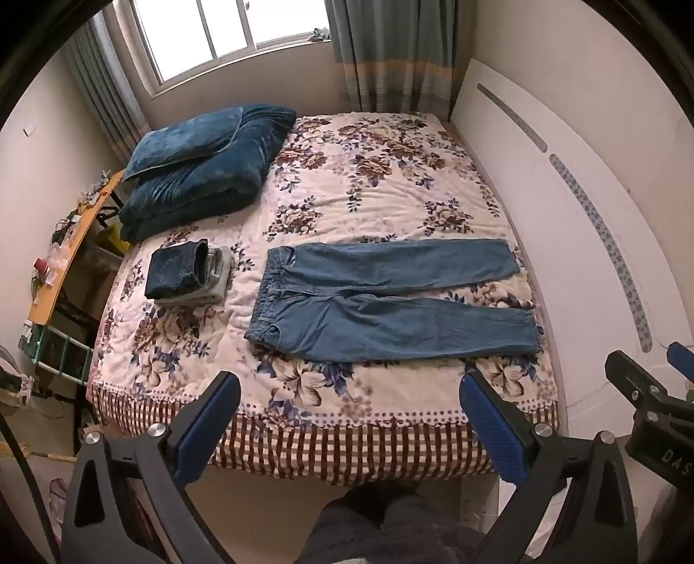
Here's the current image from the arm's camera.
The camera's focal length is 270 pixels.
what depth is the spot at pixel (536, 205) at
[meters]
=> Looks like 0.769 m.
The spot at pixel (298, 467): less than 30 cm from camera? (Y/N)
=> N
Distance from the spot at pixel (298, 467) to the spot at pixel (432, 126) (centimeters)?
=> About 169.1 cm.
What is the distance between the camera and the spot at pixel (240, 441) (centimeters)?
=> Looks like 58.4 cm.
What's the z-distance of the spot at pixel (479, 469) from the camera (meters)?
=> Maybe 0.530 m.
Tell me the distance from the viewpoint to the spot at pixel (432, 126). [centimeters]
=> I'd estimate 127.6 cm.
